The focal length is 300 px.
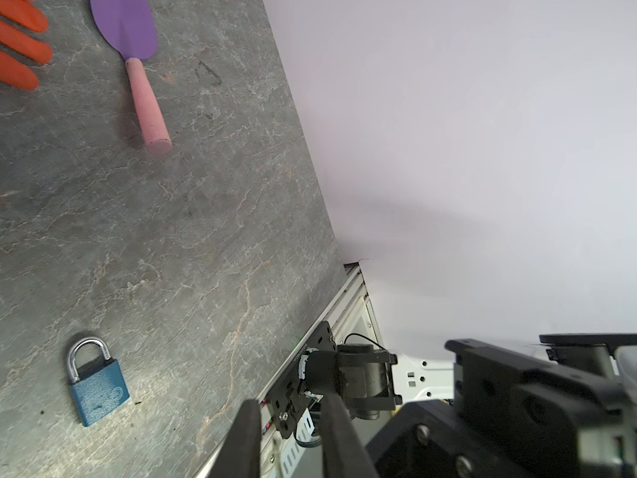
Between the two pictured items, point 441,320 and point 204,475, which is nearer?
point 204,475

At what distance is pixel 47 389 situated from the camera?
0.685 feet

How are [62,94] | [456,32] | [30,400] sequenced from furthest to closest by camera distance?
[456,32], [62,94], [30,400]

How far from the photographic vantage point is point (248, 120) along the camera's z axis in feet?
1.59

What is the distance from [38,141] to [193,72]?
8.88 inches

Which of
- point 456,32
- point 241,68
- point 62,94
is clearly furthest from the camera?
point 456,32

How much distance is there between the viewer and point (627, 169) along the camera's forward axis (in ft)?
1.73

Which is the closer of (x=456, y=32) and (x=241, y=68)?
(x=241, y=68)

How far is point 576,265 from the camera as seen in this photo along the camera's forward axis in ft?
1.94

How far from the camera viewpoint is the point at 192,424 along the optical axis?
1.008ft

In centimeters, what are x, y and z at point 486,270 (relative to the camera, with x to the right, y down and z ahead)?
(33.6, 6.1, 65.1)

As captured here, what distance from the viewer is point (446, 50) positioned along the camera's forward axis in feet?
1.83

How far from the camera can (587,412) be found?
0.10 meters

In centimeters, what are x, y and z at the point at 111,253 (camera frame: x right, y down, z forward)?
(-19.9, 1.3, 26.6)

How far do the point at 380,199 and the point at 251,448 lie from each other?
0.64m

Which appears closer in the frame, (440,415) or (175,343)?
(440,415)

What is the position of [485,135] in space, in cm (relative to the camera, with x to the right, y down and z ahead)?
(29.5, -17.3, 57.7)

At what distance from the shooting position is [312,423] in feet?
1.60

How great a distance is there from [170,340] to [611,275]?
717 mm

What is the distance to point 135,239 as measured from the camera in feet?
0.95

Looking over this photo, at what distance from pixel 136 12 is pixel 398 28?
0.45 m

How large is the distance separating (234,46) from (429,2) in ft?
1.12

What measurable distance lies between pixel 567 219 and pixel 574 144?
12.0 centimetres
